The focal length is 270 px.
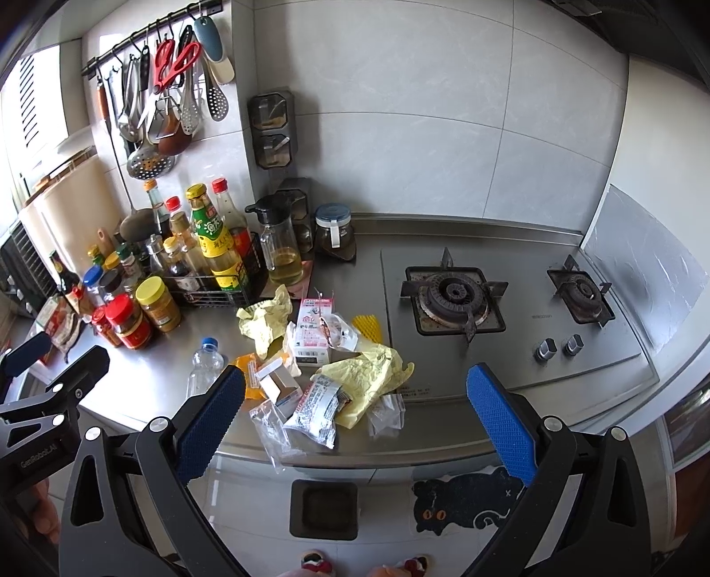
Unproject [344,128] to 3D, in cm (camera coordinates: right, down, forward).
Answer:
(-2.2, -38.1, 55.8)

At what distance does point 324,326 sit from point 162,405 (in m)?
0.349

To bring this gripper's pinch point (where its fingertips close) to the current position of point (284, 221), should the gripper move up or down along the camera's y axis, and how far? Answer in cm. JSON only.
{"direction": "up", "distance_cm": 17.0}

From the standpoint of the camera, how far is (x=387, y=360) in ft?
1.277

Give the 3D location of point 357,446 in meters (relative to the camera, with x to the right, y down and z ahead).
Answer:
(0.005, 0.230, 0.360)

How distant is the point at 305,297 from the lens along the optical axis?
570mm

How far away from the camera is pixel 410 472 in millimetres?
631

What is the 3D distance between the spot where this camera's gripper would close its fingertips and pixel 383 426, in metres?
0.278

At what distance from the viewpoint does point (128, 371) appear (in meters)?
0.421

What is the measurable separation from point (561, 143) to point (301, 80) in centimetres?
71.2

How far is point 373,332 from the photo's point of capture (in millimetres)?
470

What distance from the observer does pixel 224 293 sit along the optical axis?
1.756ft

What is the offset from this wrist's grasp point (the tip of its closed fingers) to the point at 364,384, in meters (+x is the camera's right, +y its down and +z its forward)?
(0.015, 0.105, 0.271)

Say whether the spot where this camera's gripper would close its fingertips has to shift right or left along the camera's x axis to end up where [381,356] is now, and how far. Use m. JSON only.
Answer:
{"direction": "right", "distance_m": 0.041}

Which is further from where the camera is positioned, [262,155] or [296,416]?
[262,155]

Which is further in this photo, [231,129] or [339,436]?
[231,129]

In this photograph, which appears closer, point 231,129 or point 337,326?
point 337,326

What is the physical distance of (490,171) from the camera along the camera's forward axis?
0.619 m

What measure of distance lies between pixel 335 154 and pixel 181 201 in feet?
1.285

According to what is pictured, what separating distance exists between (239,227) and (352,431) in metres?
0.448

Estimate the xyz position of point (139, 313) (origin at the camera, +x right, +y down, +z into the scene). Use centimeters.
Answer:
(-45.0, 4.6, 44.0)

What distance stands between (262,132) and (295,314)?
393mm

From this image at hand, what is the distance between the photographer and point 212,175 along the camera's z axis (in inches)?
19.65

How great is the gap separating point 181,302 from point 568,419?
85.1cm

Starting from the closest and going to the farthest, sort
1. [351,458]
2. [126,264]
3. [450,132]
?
[351,458] < [126,264] < [450,132]

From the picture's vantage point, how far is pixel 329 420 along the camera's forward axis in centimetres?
33.9

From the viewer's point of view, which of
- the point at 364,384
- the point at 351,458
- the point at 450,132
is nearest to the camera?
the point at 351,458
